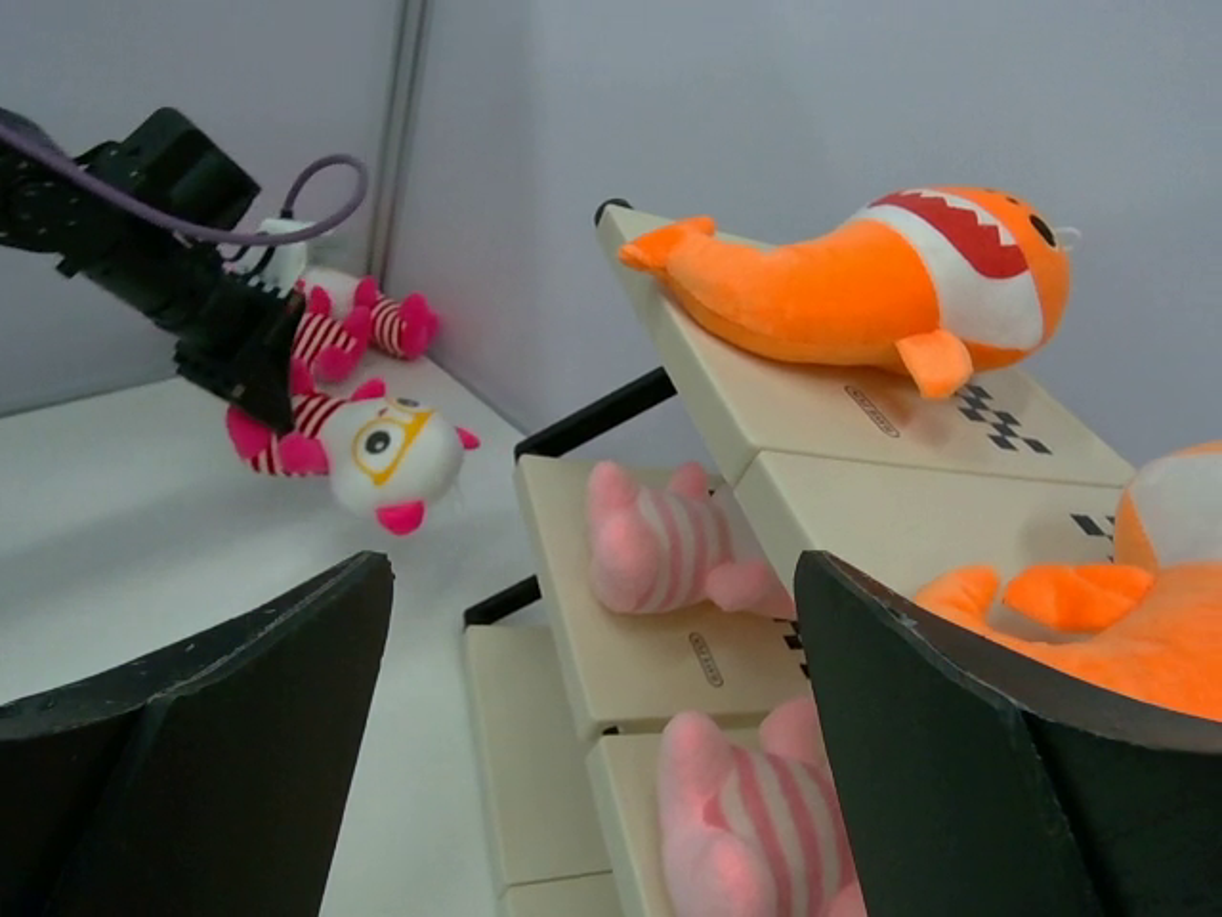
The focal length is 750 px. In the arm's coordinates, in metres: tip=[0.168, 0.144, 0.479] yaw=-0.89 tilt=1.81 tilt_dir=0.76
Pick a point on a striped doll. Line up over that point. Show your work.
Striped doll: at (673, 545)
Spot straight below the gripper: below the picture
Error right in the picture ~ 0.105 m
Error up in the picture ~ 0.228 m
Picture right, in the arm's axes = (cos(yaw), sin(yaw)) = (cos(-0.89), sin(-0.89)) = (0.629, -0.777)
Picture up, in the arm's axes = (-sin(yaw), cos(yaw)) = (0.777, 0.629)
Move = error right * picture right + error up * picture up = 0.105 * (0.629, -0.777) + 0.228 * (0.777, 0.629) = (0.243, 0.062) m
Goal = tip + move = (0.168, 0.144) + (0.243, 0.062) = (0.411, 0.206) m
Distance to move = sqrt(0.243**2 + 0.062**2) = 0.251 m
Lined up before the move (within 0.02 m)? 0.251 >= 0.02, so no
